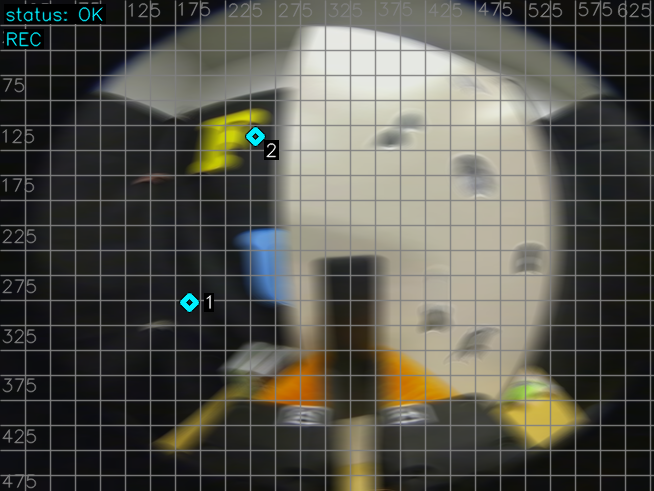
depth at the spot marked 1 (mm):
820
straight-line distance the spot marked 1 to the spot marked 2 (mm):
809
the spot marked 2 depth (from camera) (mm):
691
